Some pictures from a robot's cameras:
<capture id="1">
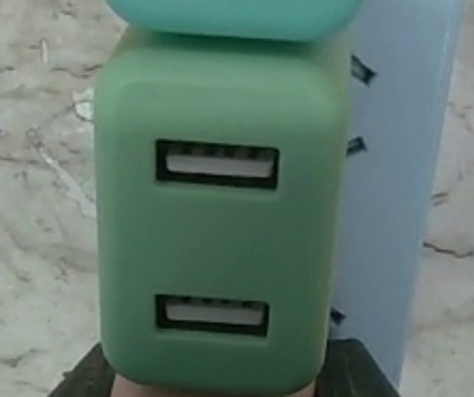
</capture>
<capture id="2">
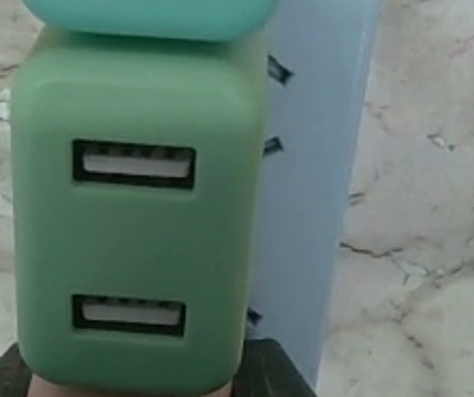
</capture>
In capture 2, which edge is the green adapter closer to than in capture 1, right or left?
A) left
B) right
A
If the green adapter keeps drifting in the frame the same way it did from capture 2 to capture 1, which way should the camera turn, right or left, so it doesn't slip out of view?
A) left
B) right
B
